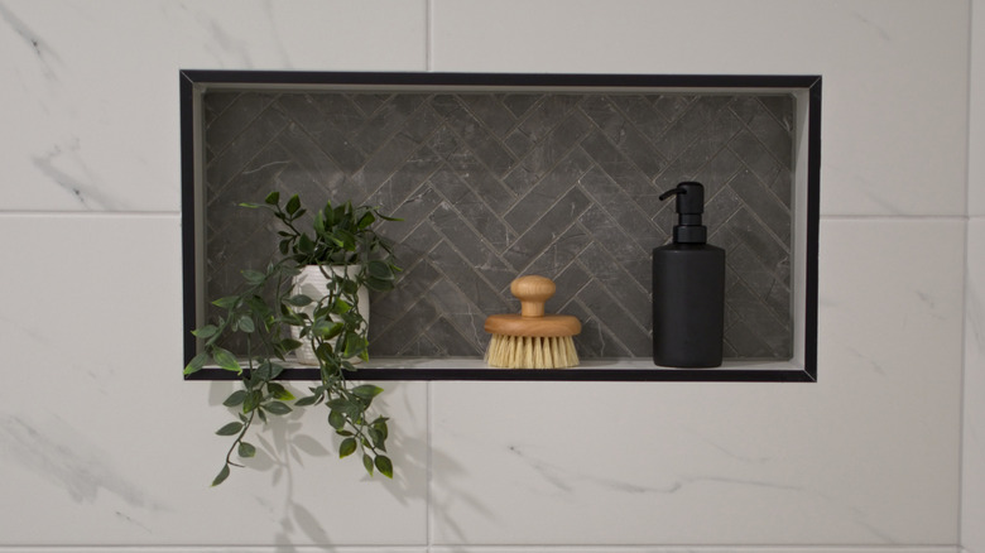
Tell me if the wooden scrub brush located at (532, 331) is nearer to the camera than 50 cm. Format: JSON -> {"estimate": false}
What's the range from the camera to the shower niche (centimeters)? Format: JSON -> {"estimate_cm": 108.8}
From where this photo was taken, how far away is the dispenser nozzle (centimeters)? Format: JSON -> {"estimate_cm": 102.2}
In this image, is the white ceramic planter over 40 cm away from the camera? Format: JSON -> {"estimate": true}
Depth estimate for the black metal trim located at (508, 80), please. In centimeters, please. Format: JSON -> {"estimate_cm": 98.9}
Depth reading at the black soap dispenser (centimeters)? Format: JSON -> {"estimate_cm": 101.1}
how far away is the white ceramic planter located at (317, 292) from the shower niche located at (518, 207)
In centimeters, please. Format: JSON -> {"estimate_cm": 22.8}
